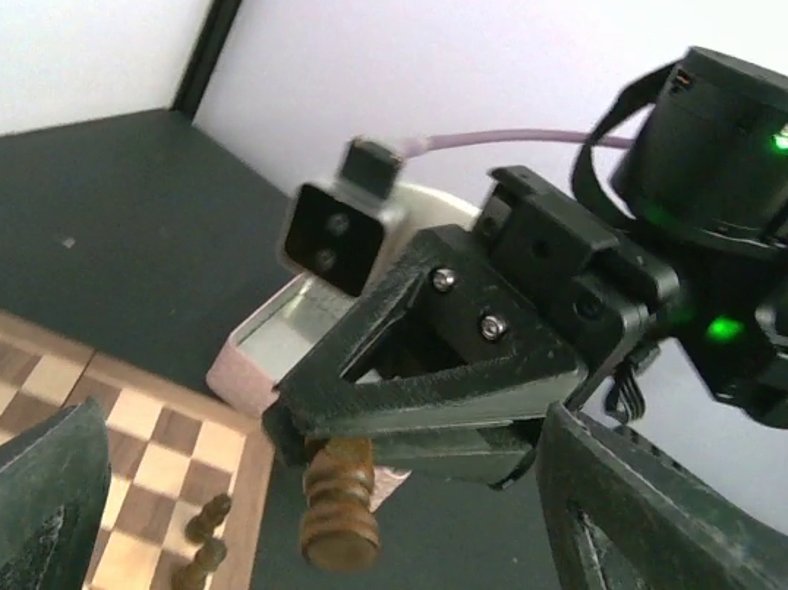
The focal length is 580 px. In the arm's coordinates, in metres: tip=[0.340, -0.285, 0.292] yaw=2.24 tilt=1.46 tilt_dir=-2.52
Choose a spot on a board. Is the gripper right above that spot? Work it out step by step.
Board: pixel (183, 450)
Going straight down, the gripper lands: below the picture
Error right in the picture ≈ 0.019 m
Error up in the picture ≈ 0.181 m
Picture right, in the arm's axes = (cos(yaw), sin(yaw)) = (cos(2.24), sin(2.24)) = (-0.620, 0.784)
Picture up, in the arm's axes = (-sin(yaw), cos(yaw)) = (-0.784, -0.620)
Move = error right * picture right + error up * picture up = 0.019 * (-0.620, 0.784) + 0.181 * (-0.784, -0.620) = (-0.154, -0.097) m
New position = tip + move = (0.340, -0.285) + (-0.154, -0.097) = (0.186, -0.382) m
Distance to move = sqrt((-0.154)^2 + (-0.097)^2) = 0.182 m
Lined up (within 0.02 m)? 0.182 >= 0.02, so no
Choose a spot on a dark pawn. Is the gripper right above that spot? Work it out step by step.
Dark pawn: pixel (204, 524)
Going straight down, the gripper lands: below the picture
Error right in the picture ≈ 0.038 m
Error up in the picture ≈ 0.124 m
Picture right, in the arm's axes = (cos(yaw), sin(yaw)) = (cos(2.24), sin(2.24)) = (-0.620, 0.784)
Picture up, in the arm's axes = (-sin(yaw), cos(yaw)) = (-0.784, -0.620)
Move = error right * picture right + error up * picture up = 0.038 * (-0.620, 0.784) + 0.124 * (-0.784, -0.620) = (-0.121, -0.047) m
New position = tip + move = (0.340, -0.285) + (-0.121, -0.047) = (0.219, -0.332) m
Distance to move = sqrt((-0.121)^2 + (-0.047)^2) = 0.130 m
Lined up (within 0.02 m)? 0.130 >= 0.02, so no
